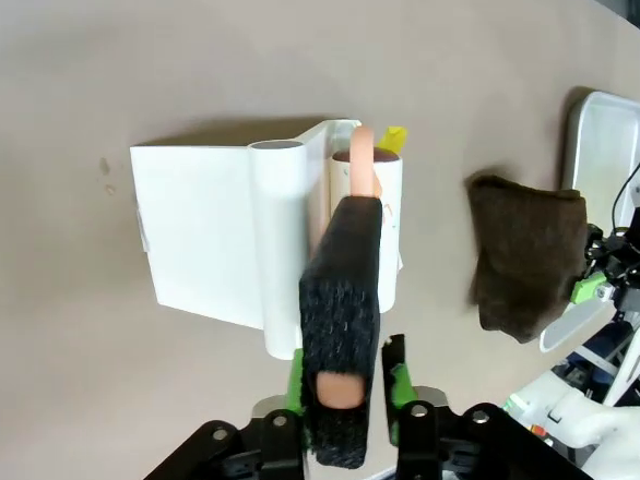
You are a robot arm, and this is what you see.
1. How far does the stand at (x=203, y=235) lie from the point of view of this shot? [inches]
8.0in
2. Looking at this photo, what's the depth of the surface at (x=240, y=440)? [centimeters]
9.3cm
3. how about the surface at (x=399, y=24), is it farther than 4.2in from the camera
yes
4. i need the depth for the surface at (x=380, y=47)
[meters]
0.253m
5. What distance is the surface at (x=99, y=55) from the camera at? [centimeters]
17.8cm
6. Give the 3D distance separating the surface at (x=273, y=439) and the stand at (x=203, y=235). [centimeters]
13.6cm
